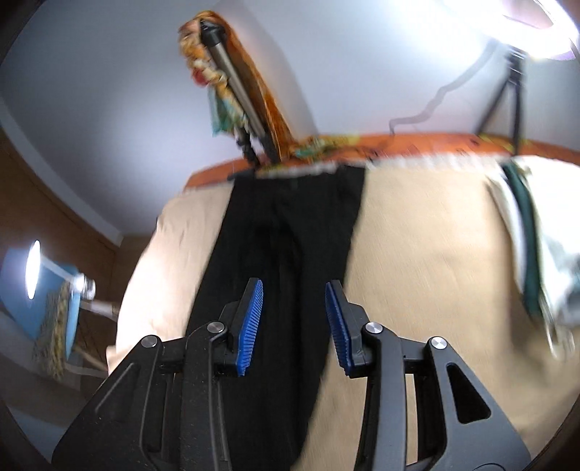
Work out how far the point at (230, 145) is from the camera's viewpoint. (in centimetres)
approx. 47.6 centimetres

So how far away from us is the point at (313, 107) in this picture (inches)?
approx. 14.2 inches

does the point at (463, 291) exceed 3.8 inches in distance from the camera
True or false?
true

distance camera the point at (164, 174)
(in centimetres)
approx. 62.7 centimetres

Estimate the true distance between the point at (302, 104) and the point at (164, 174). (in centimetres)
approx. 51.5 centimetres

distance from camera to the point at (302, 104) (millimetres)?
approx. 359 millimetres

